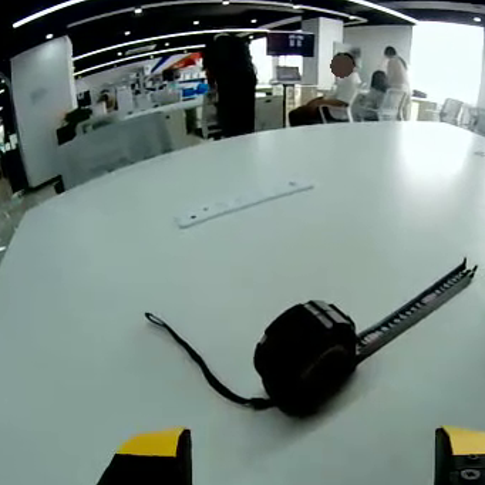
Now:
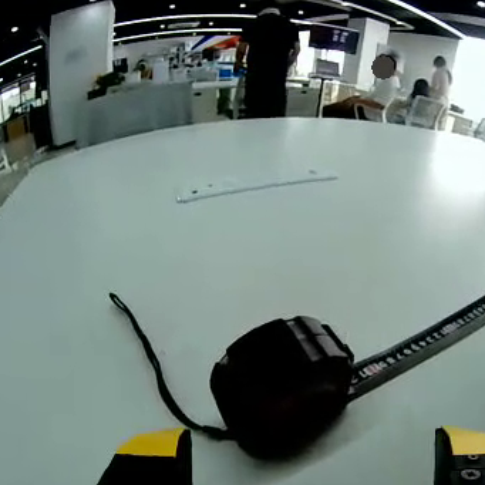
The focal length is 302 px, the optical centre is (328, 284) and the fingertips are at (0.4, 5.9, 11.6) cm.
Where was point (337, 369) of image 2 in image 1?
[345, 334]
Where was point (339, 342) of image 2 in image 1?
[343, 314]
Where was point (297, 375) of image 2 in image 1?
[315, 344]
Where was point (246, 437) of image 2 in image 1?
[284, 399]
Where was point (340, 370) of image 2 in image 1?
[347, 335]
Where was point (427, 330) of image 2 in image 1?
[410, 302]
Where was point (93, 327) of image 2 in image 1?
[132, 343]
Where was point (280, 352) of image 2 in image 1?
[302, 327]
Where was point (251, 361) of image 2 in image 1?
[281, 339]
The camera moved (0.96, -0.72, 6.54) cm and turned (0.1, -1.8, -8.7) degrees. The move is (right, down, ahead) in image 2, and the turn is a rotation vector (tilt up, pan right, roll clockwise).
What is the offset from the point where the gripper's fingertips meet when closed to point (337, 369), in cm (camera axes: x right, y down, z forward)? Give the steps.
Match in image 1: (345, 334)
Lens distortion: small
Without the rotation = (345, 334) rotated by (-0.1, 1.8, 8.7) degrees = (347, 337)
Shift in y = 337 - 369 = -32 px
Pixels from centre = 337 - 284 = 53 px
Depth = (focal length · move down - pixels from centre · move ahead) / shift = (302 · (-0.72) - 53 · 6.54) / (-32) = (-217.44 - 346.62) / (-32) = -564.06 / (-32) = 17.6 cm
Right of the camera ≈ 0.6 cm
Down from the camera ≈ 5.1 cm
Offset = (right, down, depth) - fingertips = (0.6, 5.1, 17.6) - (0.4, 5.9, 11.6) = (0.2, -0.8, 6.0) cm
Between the fingers? no
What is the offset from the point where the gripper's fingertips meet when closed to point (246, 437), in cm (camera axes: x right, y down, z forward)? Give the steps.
Match in image 1: (284, 399)
Lens distortion: too large to triangulate
Depth ≈ 17.5 cm
Right of the camera ≈ -5.3 cm
Down from the camera ≈ 10.0 cm
Offset = (right, down, depth) - fingertips = (-5.3, 10.0, 17.5) - (0.4, 5.9, 11.6) = (-5.7, 4.1, 5.9) cm
Between the fingers? no
